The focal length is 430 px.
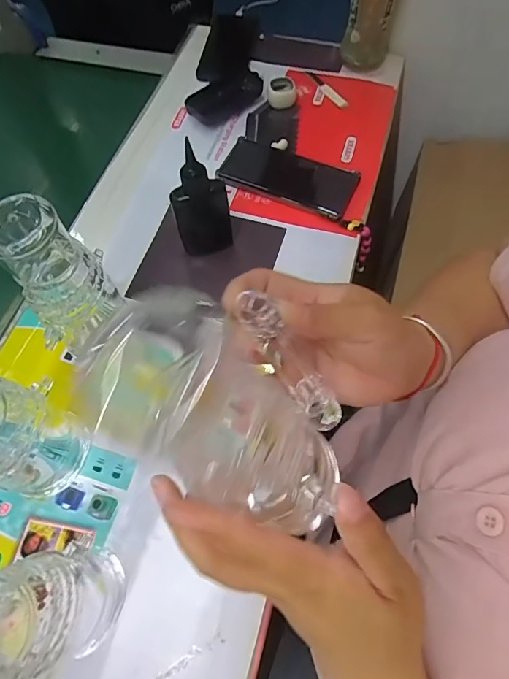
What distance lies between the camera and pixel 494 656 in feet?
0.70

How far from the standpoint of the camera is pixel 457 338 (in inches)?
14.86

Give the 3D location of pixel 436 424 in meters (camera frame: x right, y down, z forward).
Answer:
(0.124, 0.058, 0.296)

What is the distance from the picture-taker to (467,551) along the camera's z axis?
243mm

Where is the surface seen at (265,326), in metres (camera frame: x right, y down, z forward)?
(0.006, -0.007, 0.230)

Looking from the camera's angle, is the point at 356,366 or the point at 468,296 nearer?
the point at 356,366

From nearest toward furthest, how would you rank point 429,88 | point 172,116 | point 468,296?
point 468,296
point 172,116
point 429,88

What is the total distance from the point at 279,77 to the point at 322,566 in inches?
23.70

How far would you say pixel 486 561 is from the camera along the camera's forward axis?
23.2cm

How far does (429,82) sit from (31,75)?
63.2 cm

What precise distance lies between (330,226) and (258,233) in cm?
8.5

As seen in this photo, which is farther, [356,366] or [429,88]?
[429,88]

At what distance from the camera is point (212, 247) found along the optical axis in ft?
1.58

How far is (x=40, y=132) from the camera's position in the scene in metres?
0.76

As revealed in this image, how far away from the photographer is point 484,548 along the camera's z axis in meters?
0.23

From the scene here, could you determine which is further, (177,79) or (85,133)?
(85,133)

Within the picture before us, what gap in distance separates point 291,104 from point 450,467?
51.5cm

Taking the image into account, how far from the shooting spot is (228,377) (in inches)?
9.11

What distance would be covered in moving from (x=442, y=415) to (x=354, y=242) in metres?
0.26

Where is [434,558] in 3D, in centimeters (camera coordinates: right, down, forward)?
(10.8, 13.2, 26.3)

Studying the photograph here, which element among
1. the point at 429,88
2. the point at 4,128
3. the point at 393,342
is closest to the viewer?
the point at 393,342

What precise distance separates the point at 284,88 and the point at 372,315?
0.47 meters

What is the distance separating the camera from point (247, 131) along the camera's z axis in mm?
563
